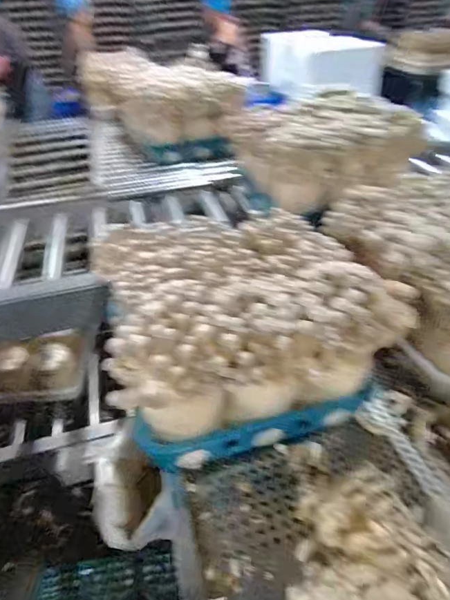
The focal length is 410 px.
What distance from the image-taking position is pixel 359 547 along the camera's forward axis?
1.815 feet

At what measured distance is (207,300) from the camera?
627 mm

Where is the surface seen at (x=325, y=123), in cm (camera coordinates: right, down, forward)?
(27.9, -48.9, 112.6)

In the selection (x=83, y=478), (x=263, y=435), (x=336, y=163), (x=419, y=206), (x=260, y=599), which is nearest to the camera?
(x=260, y=599)

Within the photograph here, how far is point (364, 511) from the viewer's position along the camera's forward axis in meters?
0.56

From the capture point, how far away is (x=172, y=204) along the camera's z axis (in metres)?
1.48

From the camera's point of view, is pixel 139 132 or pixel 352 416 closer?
pixel 352 416

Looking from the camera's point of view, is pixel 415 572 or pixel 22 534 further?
pixel 22 534

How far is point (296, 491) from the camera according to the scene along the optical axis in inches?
27.26

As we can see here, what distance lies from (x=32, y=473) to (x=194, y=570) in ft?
3.90

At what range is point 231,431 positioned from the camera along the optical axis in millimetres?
705

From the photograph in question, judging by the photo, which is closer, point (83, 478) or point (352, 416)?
point (352, 416)

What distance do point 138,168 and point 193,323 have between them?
1.62 metres

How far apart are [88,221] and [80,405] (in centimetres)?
68.8

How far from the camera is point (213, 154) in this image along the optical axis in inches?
76.09

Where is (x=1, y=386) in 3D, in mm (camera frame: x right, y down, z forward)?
(-827, 323, 1515)

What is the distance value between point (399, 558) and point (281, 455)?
0.821ft

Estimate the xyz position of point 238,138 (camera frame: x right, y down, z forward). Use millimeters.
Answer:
(47, -575, 1448)

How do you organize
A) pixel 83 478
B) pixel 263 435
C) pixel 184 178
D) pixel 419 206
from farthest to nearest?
pixel 184 178 → pixel 83 478 → pixel 419 206 → pixel 263 435

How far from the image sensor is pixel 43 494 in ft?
5.09

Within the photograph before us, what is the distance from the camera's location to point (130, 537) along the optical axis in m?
1.03

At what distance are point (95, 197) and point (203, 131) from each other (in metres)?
0.61

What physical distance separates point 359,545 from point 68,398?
1.26 m
